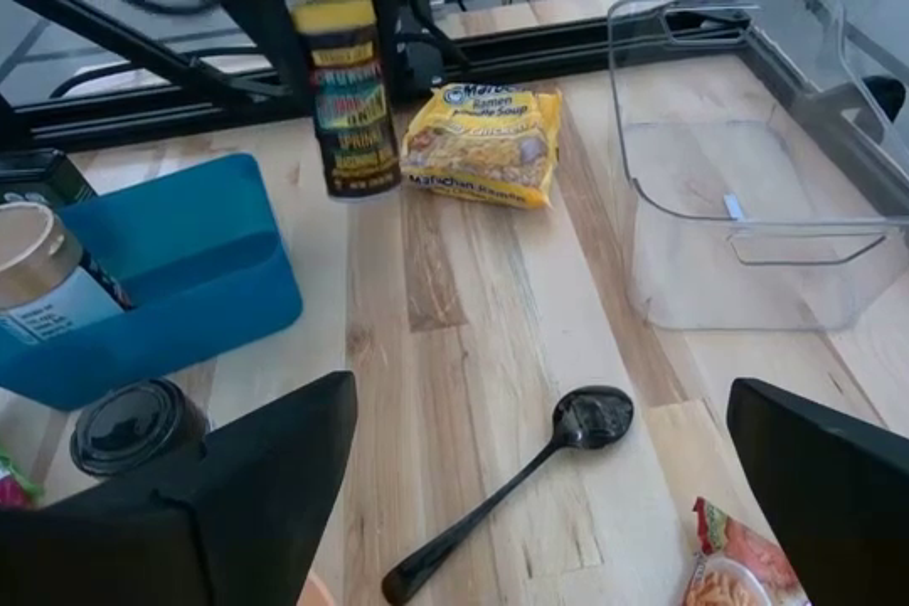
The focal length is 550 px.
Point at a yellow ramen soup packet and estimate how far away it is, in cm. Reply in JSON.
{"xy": [482, 137], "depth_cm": 43.2}
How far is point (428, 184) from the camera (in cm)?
44.3
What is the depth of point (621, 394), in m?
0.329
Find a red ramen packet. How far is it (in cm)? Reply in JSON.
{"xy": [743, 573], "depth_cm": 22.5}
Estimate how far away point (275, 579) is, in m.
0.078
